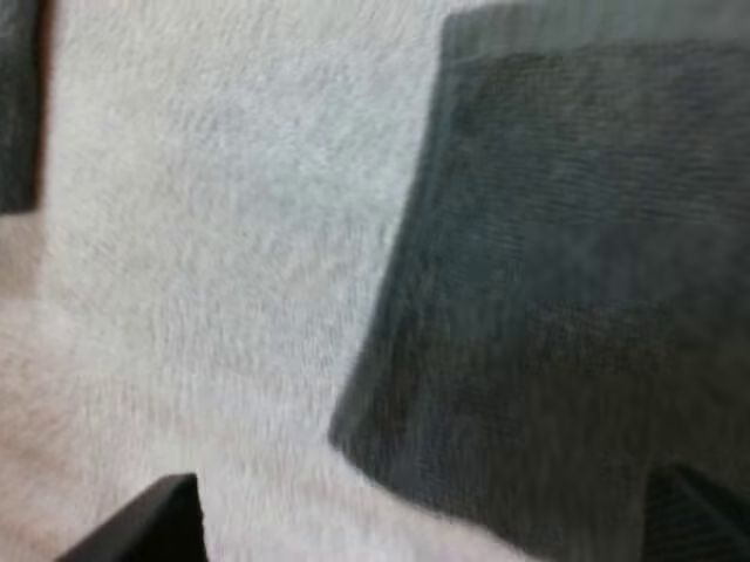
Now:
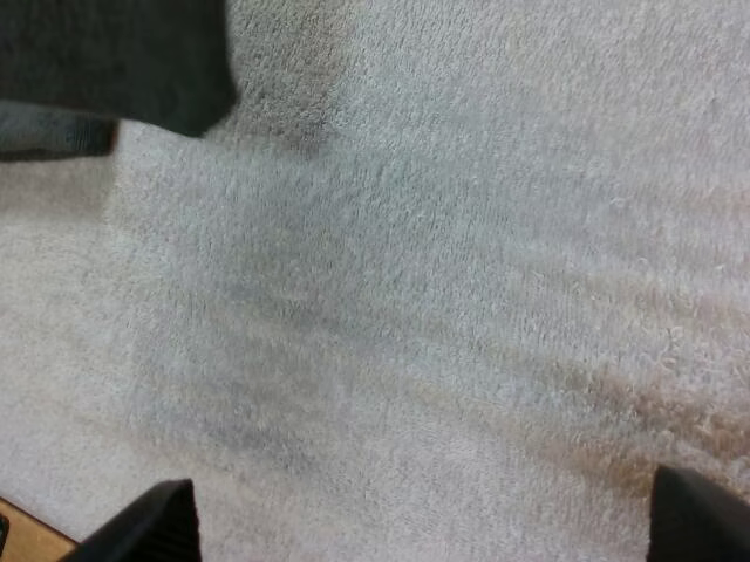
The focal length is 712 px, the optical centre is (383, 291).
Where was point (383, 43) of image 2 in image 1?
[370, 53]
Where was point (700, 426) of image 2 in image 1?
out of view
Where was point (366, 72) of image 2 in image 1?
[349, 94]
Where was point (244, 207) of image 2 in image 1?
[206, 283]
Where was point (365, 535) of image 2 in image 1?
out of view
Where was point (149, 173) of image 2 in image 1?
[85, 236]
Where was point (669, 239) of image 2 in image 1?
out of view
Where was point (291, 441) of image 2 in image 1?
out of view
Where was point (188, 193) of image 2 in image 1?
[134, 263]
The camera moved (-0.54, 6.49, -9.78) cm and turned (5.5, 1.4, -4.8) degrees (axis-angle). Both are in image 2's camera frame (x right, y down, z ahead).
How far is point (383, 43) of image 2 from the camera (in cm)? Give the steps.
In image 1: (370, 53)
Lens distortion: small
Corrected for the turn = (370, 53) rotated by (-5.5, -1.4, 4.8) degrees = (370, 126)
Disparity in y = 126 - 43 = 83 px
Pixels from centre = 126 - 291 = -165 px
Depth = (focal length × move down - pixels from centre × move ahead) / disparity = (712 × 6.49 - (-165) × (-9.78)) / 83 = (4620.88 - 1613.7) / 83 = 3007.18 / 83 = 36.2 cm
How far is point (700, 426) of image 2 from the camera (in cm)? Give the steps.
In image 1: out of view, so can't triangulate
Estimated depth ≈ 27.9 cm
